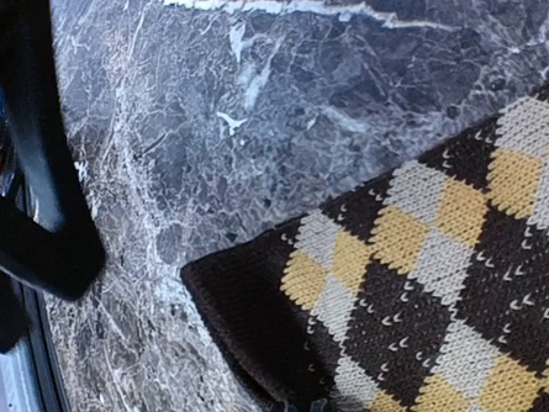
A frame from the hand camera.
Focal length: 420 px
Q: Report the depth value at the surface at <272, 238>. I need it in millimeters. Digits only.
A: 115
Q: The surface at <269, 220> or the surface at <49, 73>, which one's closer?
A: surface at <49, 73>
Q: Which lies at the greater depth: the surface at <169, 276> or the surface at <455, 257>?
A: surface at <169, 276>
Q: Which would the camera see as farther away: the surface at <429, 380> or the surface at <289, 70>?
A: surface at <289, 70>
